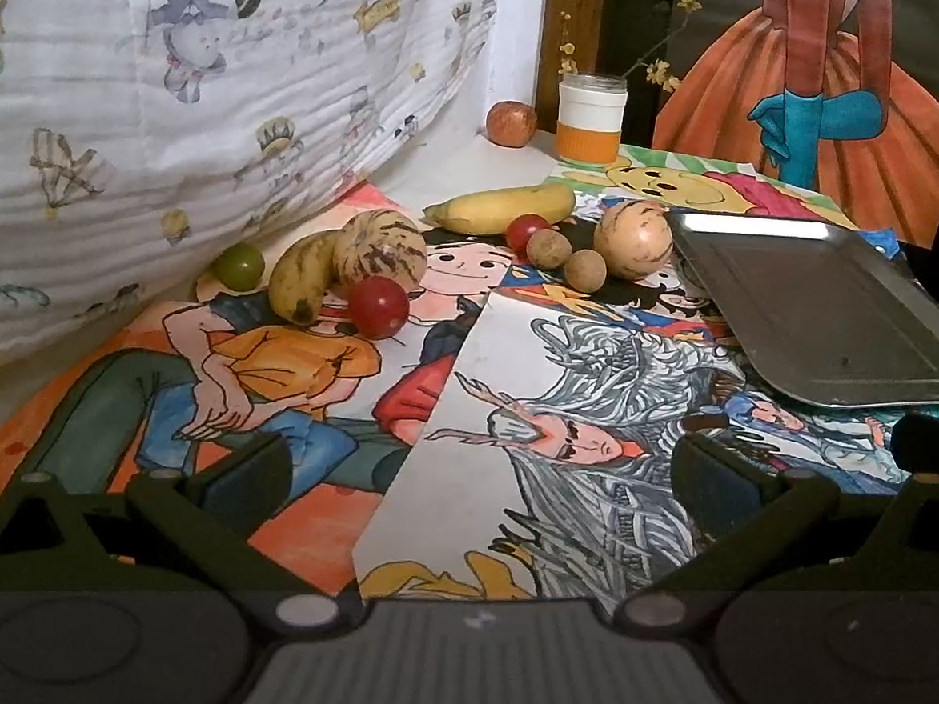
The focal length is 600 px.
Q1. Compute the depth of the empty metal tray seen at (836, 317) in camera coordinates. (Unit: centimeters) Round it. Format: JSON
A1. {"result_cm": 36}

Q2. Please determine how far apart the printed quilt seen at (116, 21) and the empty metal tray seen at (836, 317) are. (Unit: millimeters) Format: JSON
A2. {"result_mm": 448}

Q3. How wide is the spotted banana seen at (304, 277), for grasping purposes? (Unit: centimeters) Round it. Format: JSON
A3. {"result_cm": 3}

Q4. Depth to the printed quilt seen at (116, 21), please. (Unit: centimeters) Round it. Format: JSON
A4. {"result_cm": 17}

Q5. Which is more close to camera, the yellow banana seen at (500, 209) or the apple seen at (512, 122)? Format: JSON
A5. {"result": "yellow banana"}

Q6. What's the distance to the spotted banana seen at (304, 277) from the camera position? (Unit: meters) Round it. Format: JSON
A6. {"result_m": 0.28}

